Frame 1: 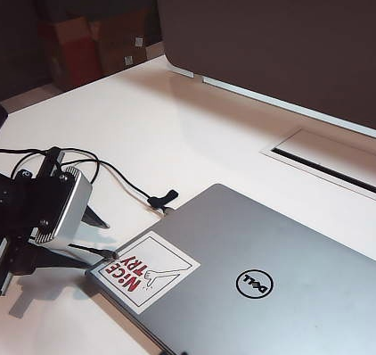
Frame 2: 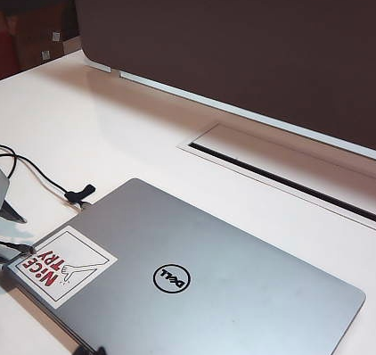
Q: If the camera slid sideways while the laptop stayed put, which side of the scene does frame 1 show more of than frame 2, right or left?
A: left
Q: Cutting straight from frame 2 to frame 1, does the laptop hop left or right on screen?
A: right
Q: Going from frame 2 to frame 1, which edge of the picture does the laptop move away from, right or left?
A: left
